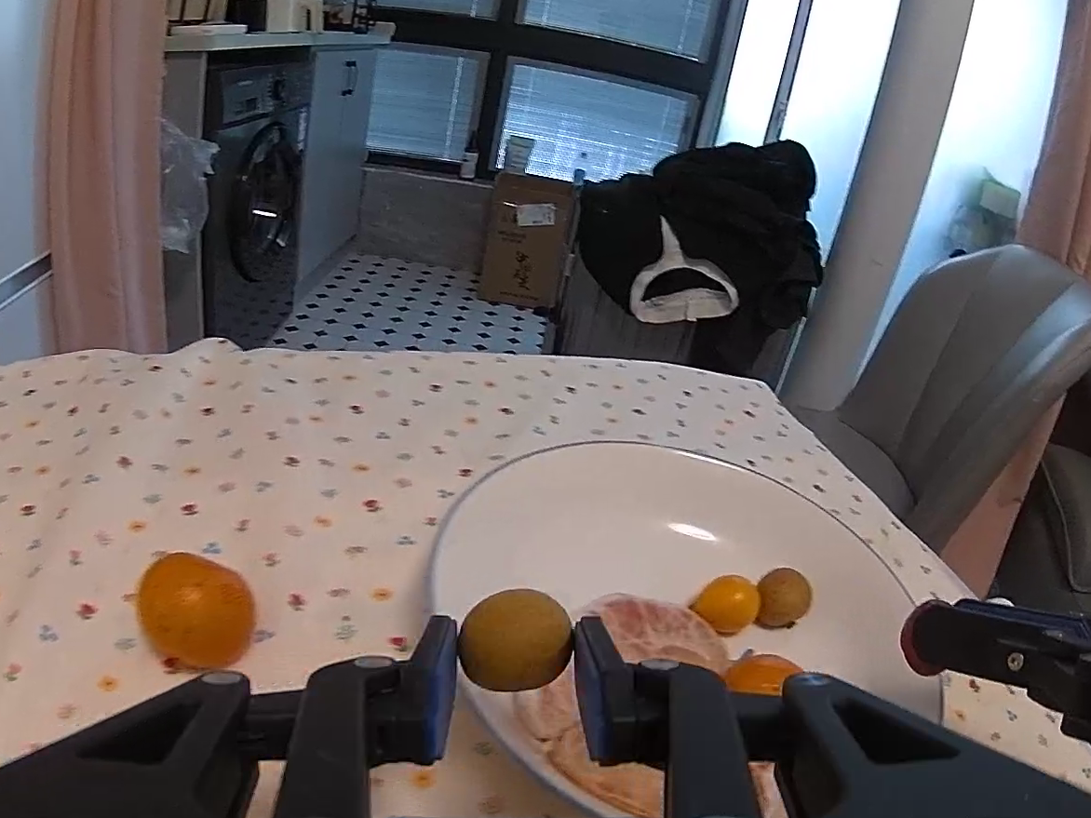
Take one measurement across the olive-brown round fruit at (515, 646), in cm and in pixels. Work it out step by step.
Real size ≈ 2.2 cm
Edge pixels: (515, 589), (515, 691)
Apparent size = 691 - 589 = 102 px
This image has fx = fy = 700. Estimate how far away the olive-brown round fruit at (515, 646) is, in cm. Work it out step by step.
Distance from the camera = focal length · real size / apparent size = 700 · 2.2 / 102 = 15.1 cm
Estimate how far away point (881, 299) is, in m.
1.121
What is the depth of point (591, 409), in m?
0.437
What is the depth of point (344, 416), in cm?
38.0
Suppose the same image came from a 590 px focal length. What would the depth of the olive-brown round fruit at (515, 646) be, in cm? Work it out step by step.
Distance from the camera = focal length · real size / apparent size = 590 · 2.2 / 102 = 12.7 cm
